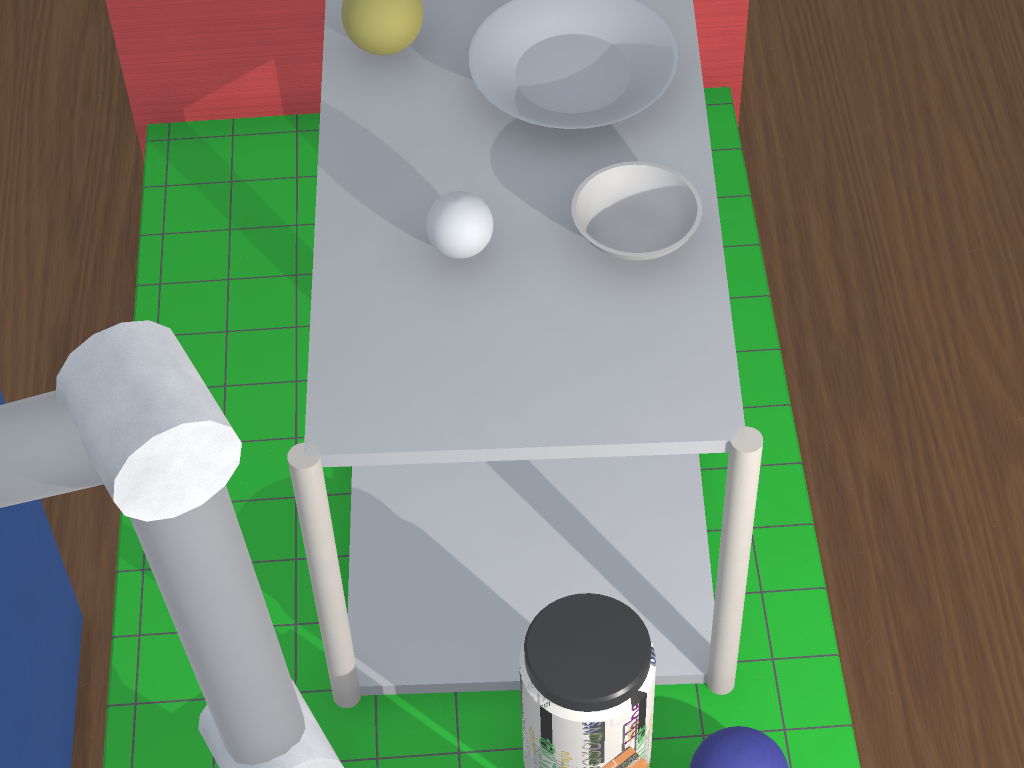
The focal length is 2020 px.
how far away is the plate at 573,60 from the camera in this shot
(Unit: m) 1.40 meters
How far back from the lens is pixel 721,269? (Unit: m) 1.28 meters
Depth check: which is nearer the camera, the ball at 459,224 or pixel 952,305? The ball at 459,224
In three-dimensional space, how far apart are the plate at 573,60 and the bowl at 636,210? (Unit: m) 0.15 meters
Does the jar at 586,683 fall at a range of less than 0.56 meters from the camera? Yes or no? No
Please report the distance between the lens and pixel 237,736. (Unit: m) 1.21 meters
